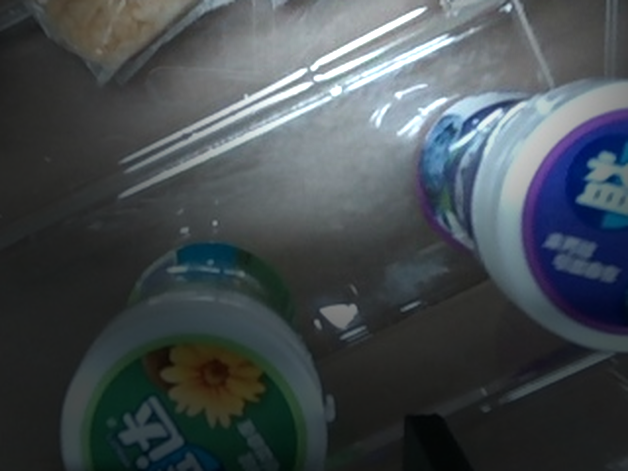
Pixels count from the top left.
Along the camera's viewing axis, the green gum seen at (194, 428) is 15.3 centimeters out.
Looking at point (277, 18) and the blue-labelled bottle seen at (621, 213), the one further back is point (277, 18).
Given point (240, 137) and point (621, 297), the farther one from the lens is point (240, 137).
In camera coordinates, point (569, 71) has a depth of 31.8 centimeters.
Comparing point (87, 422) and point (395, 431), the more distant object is point (395, 431).
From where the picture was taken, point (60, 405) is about 32.4 centimeters away.
